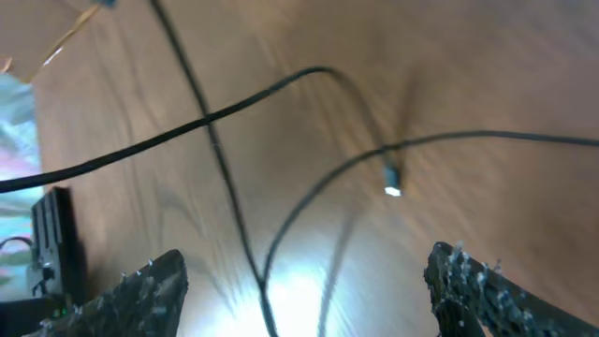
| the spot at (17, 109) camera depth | 725 mm |
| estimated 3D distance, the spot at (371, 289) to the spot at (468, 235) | 93 mm |
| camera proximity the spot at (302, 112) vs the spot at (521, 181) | the spot at (521, 181) |
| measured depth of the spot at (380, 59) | 324 mm |
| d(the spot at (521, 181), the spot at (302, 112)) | 215 mm |
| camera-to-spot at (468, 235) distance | 246 mm |
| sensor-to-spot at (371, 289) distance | 265 mm |
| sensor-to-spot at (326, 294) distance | 279 mm |
